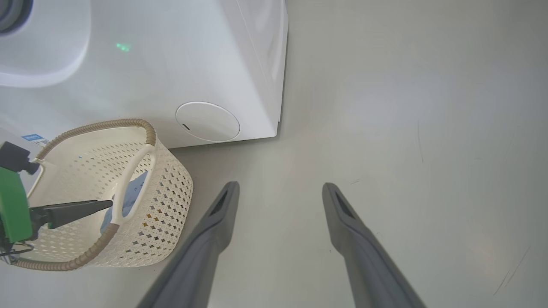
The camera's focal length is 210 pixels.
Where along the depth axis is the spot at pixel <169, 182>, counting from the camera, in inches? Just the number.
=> 12.7
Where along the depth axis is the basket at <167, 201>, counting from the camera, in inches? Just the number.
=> 12.4
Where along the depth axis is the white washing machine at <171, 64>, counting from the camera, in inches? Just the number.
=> 10.4
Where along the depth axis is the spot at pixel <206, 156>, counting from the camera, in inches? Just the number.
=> 17.3
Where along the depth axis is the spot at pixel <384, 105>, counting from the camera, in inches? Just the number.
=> 14.8
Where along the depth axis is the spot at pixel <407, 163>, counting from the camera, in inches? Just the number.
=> 12.2
